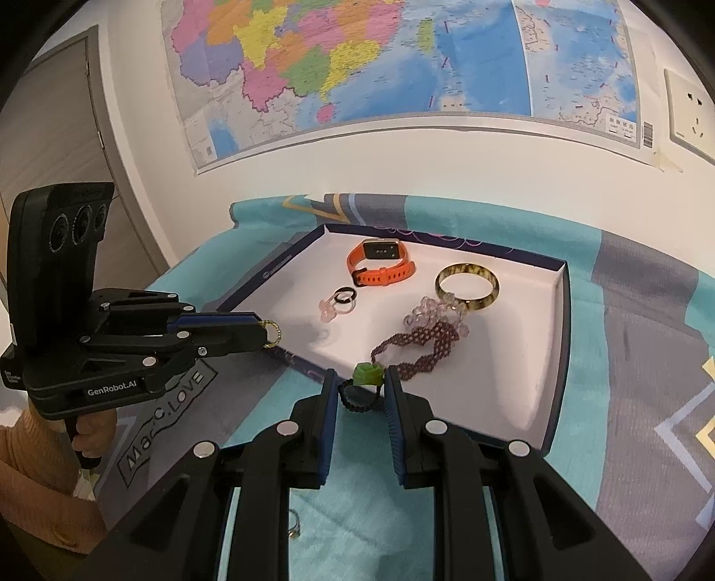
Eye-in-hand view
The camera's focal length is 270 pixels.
The estimated distance from the green bead at (366,374) to the orange watch at (380,249) is 20.1 centimeters.
The width across the orange watch works out to 7.2 centimeters.
